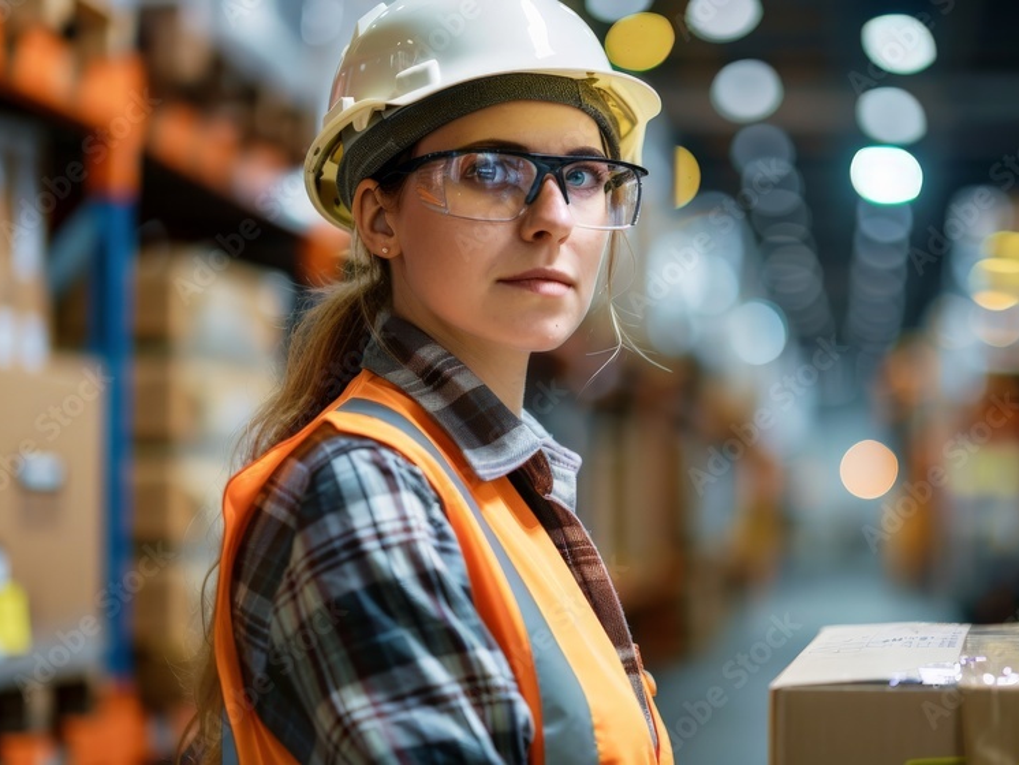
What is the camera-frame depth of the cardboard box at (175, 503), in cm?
382.4
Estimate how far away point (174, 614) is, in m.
3.791
